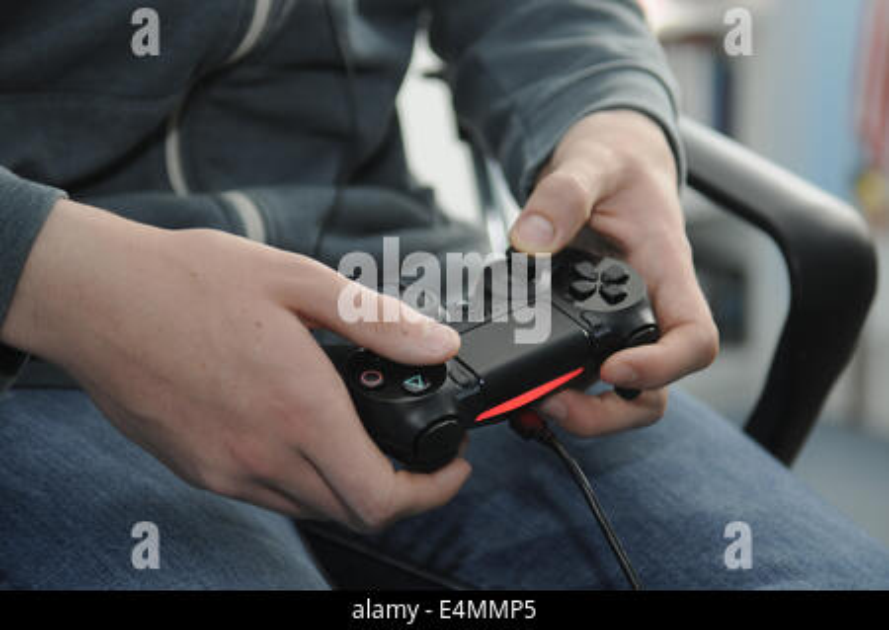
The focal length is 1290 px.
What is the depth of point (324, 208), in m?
0.73
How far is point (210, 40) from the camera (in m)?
0.68
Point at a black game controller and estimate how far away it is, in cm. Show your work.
Location: (500, 360)
Endpoints: (366, 423), (643, 289)
Size in pixels = √((643 - 366)² + (423 - 289)²) = 308 px
Physical size ≈ 14.5 cm
Distance from the camera = focal length · physical size / size in pixels = 1290 · 14.5 / 308 = 60.7 cm
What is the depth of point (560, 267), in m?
0.67
